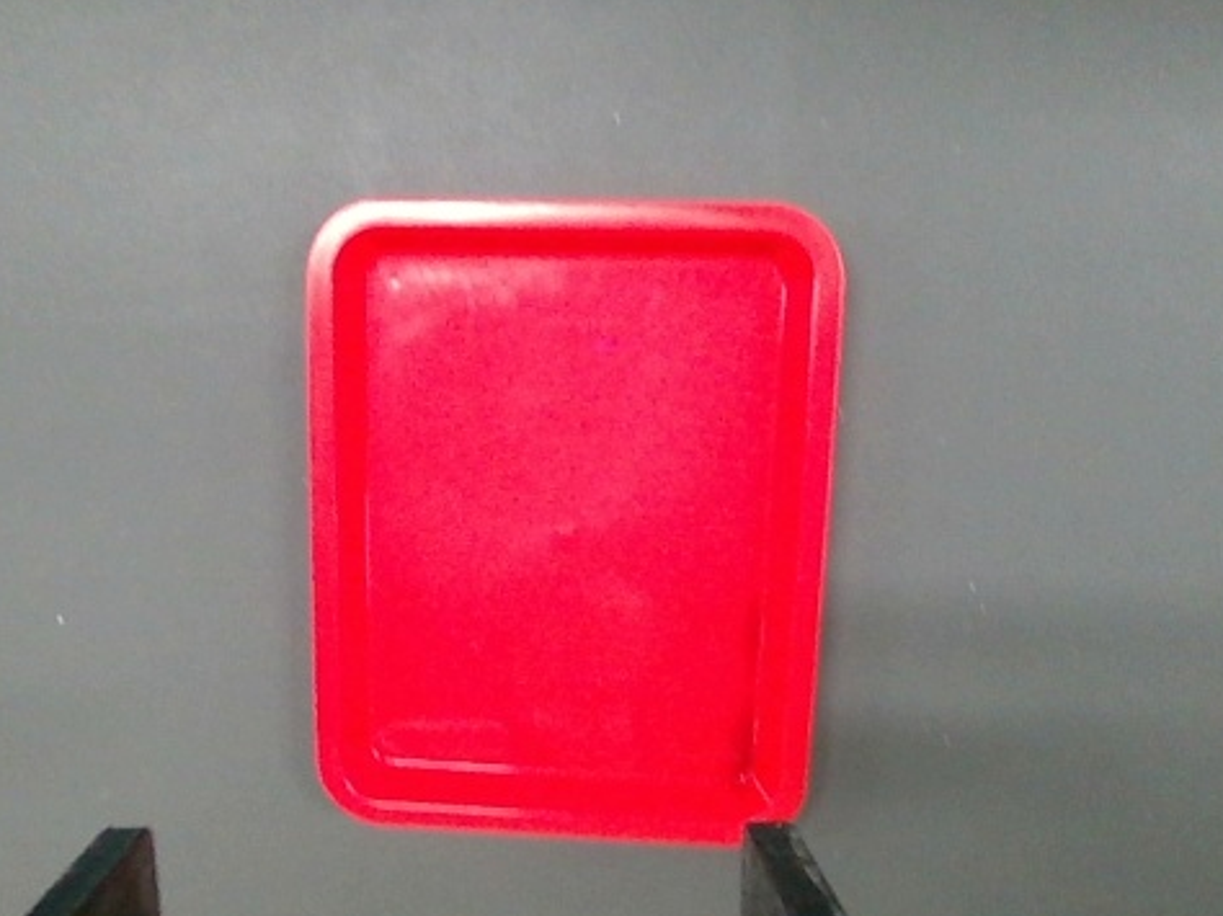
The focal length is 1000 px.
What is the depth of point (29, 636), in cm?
58.0
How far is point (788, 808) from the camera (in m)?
0.54
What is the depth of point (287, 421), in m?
0.54
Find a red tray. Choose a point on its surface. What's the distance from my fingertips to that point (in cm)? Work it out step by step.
Where the fingertips would meet: pixel (453, 889), depth ≈ 16.4 cm
Red tray: pixel (574, 398), depth ≈ 52.7 cm
Forward = object depth - fingertip depth = 52.7 - 16.4 = 36.3 cm
Right of the fingertips ≈ 4.1 cm
Down from the fingertips ≈ -12.2 cm
Total distance = sqrt(forward^2 + right^2 + down^2) = sqrt(36.3^2 + 4.1^2 + (-12.2)^2) = 38.5 cm
